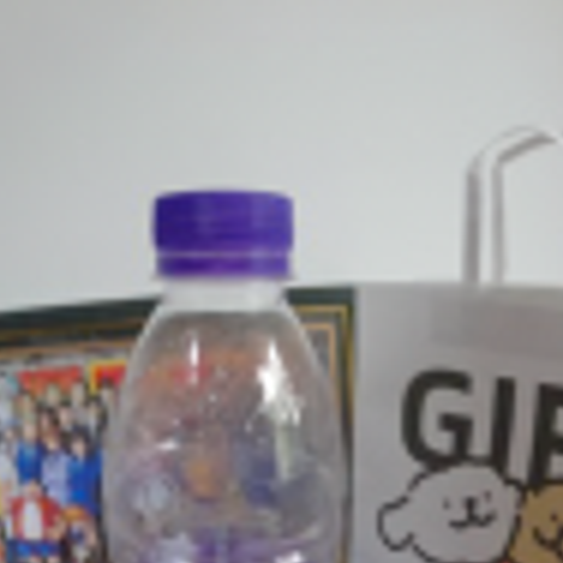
[request] Tell me the distance from the viewpoint to point (344, 368). (in inches) Roughly is fine. Number only.
[reply] 21
[request] Quick sanity check: point (314, 110) more than 17 in out from the camera? Return a boolean.
[reply] True
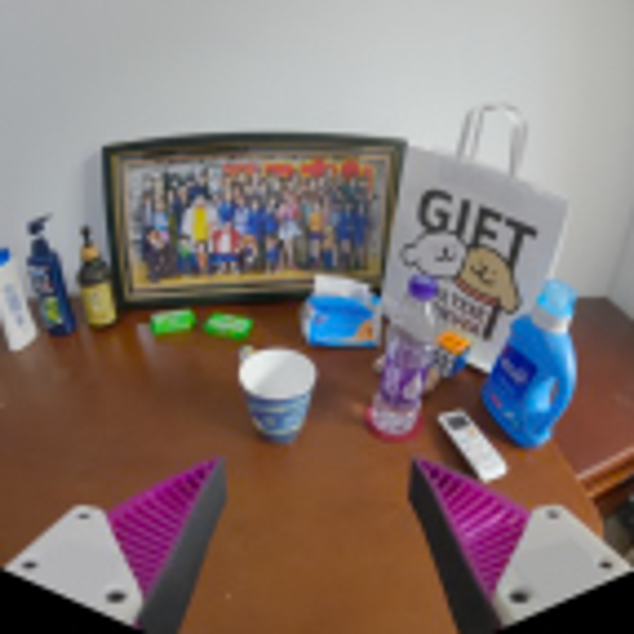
[request] Tell me the distance from the viewpoint to the brown wooden table seen at (135, 423). (in inches) Roughly is fine. Number only.
[reply] 20
[request] Quick sanity check: the white GIFT bag seen at (476, 259) more than 10 in out from the camera? Return a boolean.
[reply] True
